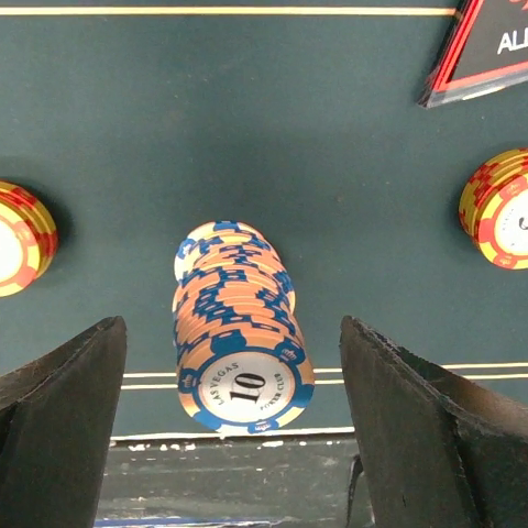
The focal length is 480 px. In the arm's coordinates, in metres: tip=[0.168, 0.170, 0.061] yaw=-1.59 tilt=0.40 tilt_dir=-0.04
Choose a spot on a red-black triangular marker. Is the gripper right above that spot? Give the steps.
Red-black triangular marker: at (517, 41)
Going straight down, the gripper lands at: (230, 355)
Gap right in the image ≈ 0.091 m
Gap up in the image ≈ 0.091 m
Image right, in the arm's axes = (cos(yaw), sin(yaw)) = (cos(-1.59), sin(-1.59)) = (-0.019, -1.000)
Image up, in the arm's axes = (-sin(yaw), cos(yaw)) = (1.000, -0.019)
Move = gap right × image right + gap up × image up = 0.091 × (-0.019, -1.000) + 0.091 × (1.000, -0.019) = (0.089, -0.093) m
Goal = tip + move = (0.168, 0.170) + (0.089, -0.093) = (0.257, 0.077) m
Distance to move = √(0.089² + (-0.093)²) = 0.129 m
Lined up (within 0.02 m)? 0.129 ≥ 0.02, so no
